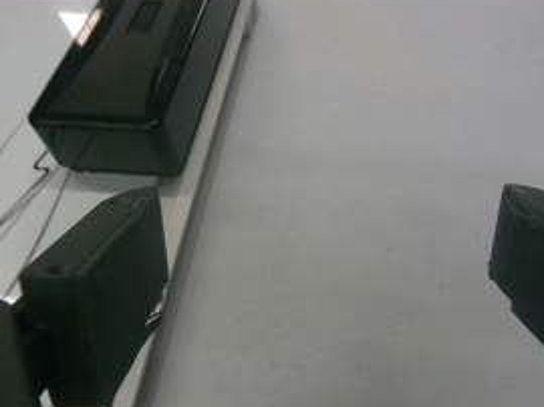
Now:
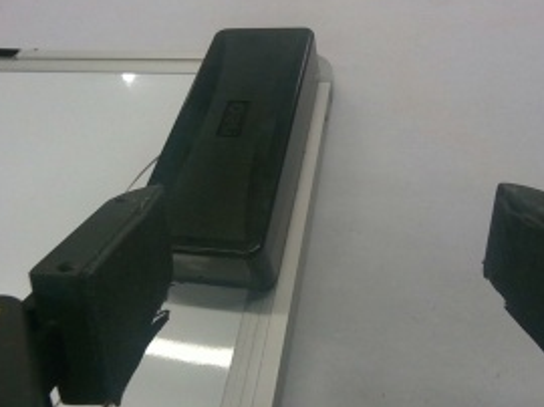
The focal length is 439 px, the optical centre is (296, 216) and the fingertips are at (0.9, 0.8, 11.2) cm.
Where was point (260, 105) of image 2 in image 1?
[172, 4]
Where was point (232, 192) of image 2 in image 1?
[136, 78]
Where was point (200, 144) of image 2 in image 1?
[109, 38]
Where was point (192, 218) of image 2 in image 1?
[93, 100]
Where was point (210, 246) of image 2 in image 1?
[104, 122]
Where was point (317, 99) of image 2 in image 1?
[237, 14]
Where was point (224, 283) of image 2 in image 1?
[127, 171]
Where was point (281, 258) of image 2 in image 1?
[188, 148]
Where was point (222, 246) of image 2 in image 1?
[117, 122]
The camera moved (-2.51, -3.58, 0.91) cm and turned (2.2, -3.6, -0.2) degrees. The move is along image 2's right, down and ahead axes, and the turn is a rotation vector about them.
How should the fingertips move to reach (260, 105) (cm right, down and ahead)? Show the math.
Match in image 1: (172, 4)
Lens distortion: small
Without the rotation = (172, 4) rotated by (-2.2, 3.6, 0.2) degrees = (204, 27)
Parallax in y = 27 − 105 = -78 px
Pixels from centre = 27 − 216 = -189 px
Depth = (focal length × move down − pixels from centre × move ahead) / parallax = (439 × (-3.58) − (-189) × 0.91) / (-78) = (-1571.62 − (-171.99)) / (-78) = -1399.63 / (-78) = 17.9 cm
Right of the camera = (x − centre x) × depth / focal length = (260 − 296) × 17.9 / 439 = -1.5 cm
Down from the camera = (y − centre y) × depth / focal length = (105 − 216) × 17.9 / 439 = -4.5 cm
From the fingertips = (right, down, depth) − fingertips = (-1.5, -4.5, 17.9) − (0.9, 0.8, 11.2) = (-2.4, -5.3, 6.7) cm
Is that point where the fingertips would close? no
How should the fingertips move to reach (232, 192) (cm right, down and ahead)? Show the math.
Match in image 1: (136, 78)
Lens distortion: small
Without the rotation = (136, 78) rotated by (-2.2, 3.6, 0.2) degrees = (169, 98)
Parallax in y = 98 − 192 = -94 px
Pixels from centre = 98 − 216 = -118 px
Depth = (focal length × move down − pixels from centre × move ahead) / parallax = (439 × (-3.58) − (-118) × 0.91) / (-94) = (-1571.62 − (-107.38)) / (-94) = -1464.24 / (-94) = 15.6 cm
Right of the camera = (x − centre x) × depth / focal length = (232 − 296) × 15.6 / 439 = -2.3 cm
Down from the camera = (y − centre y) × depth / focal length = (192 − 216) × 15.6 / 439 = -0.9 cm
From the fingertips = (right, down, depth) − fingertips = (-2.3, -0.9, 15.6) − (0.9, 0.8, 11.2) = (-3.2, -1.7, 4.4) cm
Is that point where the fingertips would close? no
